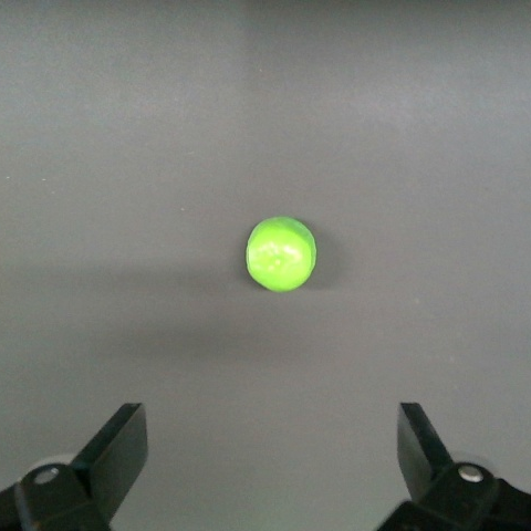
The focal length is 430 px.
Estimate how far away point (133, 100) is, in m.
0.461
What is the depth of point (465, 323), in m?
0.505
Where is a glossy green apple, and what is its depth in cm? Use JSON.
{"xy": [281, 253], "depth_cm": 42.9}
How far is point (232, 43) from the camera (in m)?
0.442
